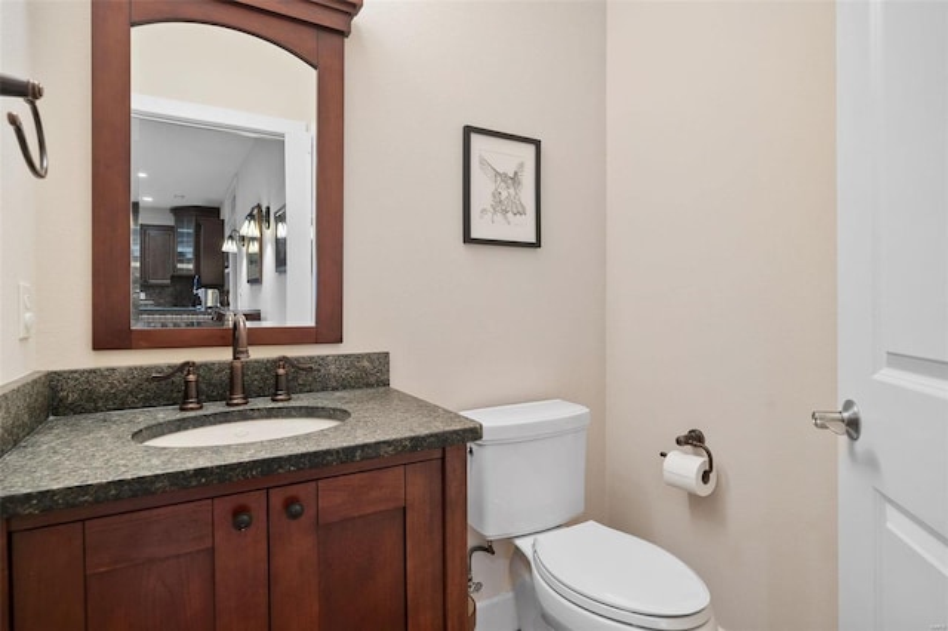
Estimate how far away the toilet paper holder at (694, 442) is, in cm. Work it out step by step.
Edges: (660, 451), (708, 481)
Real span ≈ 19.0 cm
Span in pixels = √((708 - 660)² + (481 - 451)²) = 57 px
Focal length ≈ 500 px
Distance = focal length · real span / span in pixels = 500 · 19.0 / 57 = 166.7 cm
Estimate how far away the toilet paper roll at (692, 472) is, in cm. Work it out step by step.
Edges: (662, 472), (717, 472)
Real span ≈ 17.9 cm
Span in pixels = 717 - 662 = 55 px
Distance = focal length · real span / span in pixels = 500 · 17.9 / 55 = 162.7 cm
